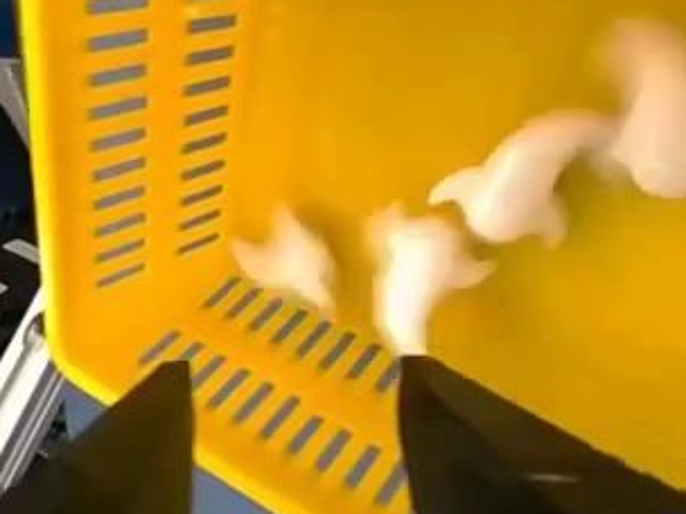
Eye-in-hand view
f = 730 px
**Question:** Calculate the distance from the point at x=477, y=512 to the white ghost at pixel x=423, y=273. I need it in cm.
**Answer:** 7.8cm or so.

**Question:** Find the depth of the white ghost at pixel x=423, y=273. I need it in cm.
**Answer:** The depth is 16.0cm.

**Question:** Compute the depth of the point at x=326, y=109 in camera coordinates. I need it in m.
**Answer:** 0.169m from the camera.

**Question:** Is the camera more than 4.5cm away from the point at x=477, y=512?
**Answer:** yes

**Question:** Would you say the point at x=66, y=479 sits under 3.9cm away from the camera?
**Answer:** no

